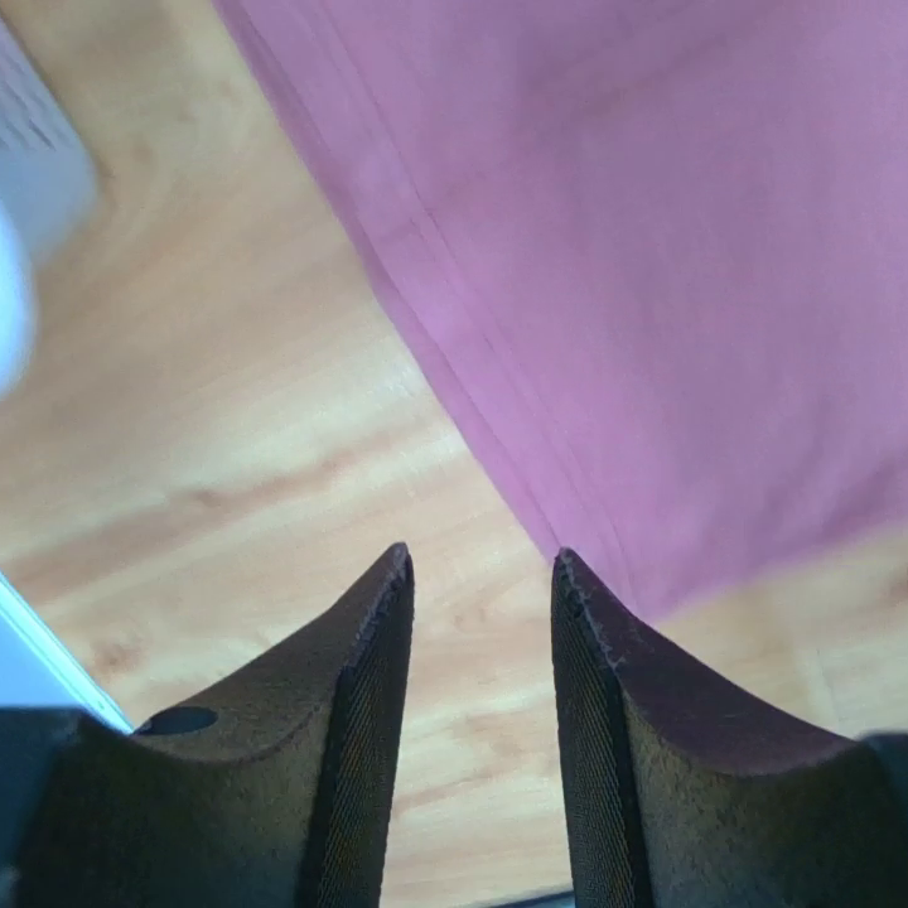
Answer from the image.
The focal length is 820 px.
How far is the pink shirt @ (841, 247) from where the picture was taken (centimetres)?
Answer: 24.5
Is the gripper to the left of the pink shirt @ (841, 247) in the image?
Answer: Yes.
